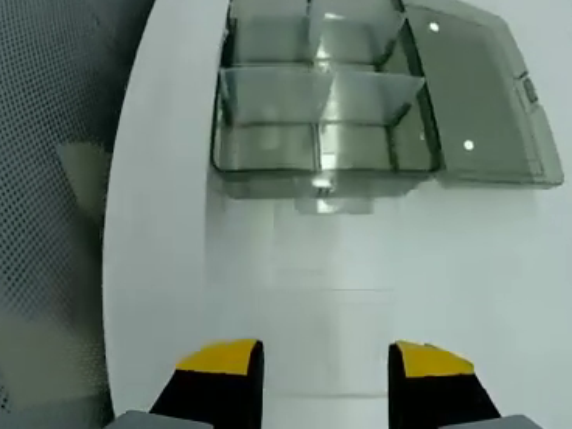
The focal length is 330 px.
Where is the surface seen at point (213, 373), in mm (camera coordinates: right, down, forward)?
(-22, 46, 86)

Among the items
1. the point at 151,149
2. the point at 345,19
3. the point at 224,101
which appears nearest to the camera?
the point at 224,101

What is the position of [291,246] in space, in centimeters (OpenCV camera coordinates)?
(0.3, 1.8, 18.8)

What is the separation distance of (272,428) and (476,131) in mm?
224

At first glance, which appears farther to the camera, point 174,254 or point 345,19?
point 345,19

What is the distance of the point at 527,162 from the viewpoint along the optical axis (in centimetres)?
18.2

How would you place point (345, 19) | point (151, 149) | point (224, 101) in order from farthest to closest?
point (345, 19) > point (151, 149) > point (224, 101)

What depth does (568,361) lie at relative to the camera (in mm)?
170

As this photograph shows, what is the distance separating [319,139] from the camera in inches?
8.02

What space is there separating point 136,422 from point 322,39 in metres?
0.252

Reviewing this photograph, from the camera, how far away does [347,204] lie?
15.2 centimetres

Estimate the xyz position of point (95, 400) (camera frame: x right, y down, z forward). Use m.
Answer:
(-0.124, 0.117, 0.158)

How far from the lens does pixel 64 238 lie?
17.8 centimetres

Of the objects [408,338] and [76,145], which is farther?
[76,145]

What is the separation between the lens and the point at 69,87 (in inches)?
7.73

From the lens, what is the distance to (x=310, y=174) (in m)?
0.151

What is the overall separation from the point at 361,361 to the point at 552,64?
35.8 centimetres

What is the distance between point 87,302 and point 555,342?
0.335 metres

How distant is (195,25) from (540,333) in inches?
14.07

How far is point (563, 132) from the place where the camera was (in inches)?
8.71

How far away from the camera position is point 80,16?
7.49 inches

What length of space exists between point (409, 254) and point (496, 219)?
75 millimetres
